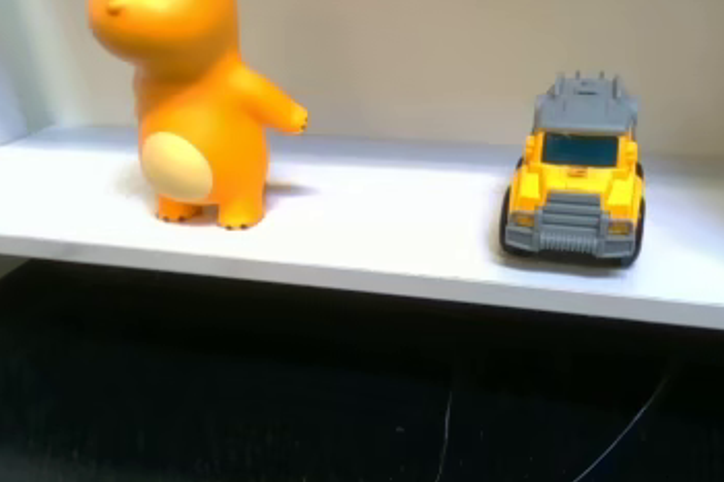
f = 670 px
- What's the yellow toy truck's width? No need to be exact. Reply in plain English.
- Best guess: 5 centimetres.
